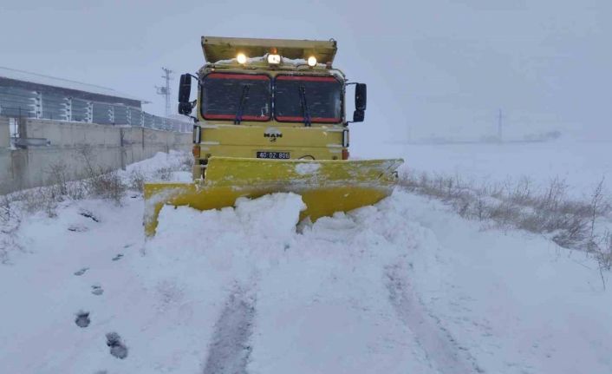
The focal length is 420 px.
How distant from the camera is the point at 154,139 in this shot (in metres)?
20.1

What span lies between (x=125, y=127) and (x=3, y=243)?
12301mm

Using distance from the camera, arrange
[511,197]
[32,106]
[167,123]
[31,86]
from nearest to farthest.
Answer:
[511,197], [32,106], [31,86], [167,123]

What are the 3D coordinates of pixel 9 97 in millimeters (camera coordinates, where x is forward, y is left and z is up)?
(13922, 9845, 2969)

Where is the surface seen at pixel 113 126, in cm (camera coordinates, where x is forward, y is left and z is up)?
(1473, 679, 213)

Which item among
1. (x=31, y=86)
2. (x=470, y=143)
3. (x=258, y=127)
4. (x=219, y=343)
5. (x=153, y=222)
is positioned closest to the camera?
(x=219, y=343)

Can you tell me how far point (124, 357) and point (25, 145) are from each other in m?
8.82

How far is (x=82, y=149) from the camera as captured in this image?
11.5m

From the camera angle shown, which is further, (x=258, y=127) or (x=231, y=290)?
(x=258, y=127)

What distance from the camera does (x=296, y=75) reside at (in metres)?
6.41

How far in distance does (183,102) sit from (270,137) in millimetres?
1445

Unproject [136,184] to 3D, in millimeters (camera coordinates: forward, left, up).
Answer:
(9422, 3814, 59)

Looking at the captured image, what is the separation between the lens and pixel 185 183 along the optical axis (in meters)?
4.82

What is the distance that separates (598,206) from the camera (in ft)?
30.8

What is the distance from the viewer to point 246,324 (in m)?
3.24

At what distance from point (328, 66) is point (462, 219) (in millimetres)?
3375

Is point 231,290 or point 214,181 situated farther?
point 214,181

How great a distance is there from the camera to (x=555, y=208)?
874 cm

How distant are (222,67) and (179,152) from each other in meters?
19.6

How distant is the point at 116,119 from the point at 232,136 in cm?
1549

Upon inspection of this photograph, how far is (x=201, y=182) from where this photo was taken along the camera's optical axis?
16.1 feet

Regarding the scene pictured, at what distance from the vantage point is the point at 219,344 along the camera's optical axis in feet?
9.72
